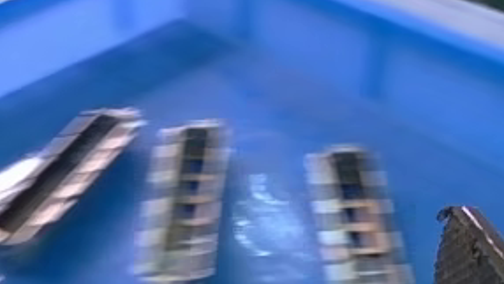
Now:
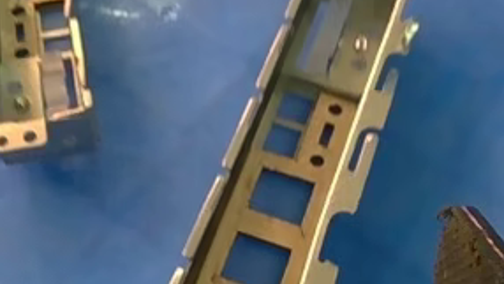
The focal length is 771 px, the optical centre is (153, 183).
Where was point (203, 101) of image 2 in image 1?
out of view
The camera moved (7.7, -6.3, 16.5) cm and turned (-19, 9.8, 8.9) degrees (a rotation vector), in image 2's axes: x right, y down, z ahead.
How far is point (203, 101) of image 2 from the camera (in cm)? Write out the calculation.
In image 1: out of view, so can't triangulate
Estimated depth ≈ 25.7 cm
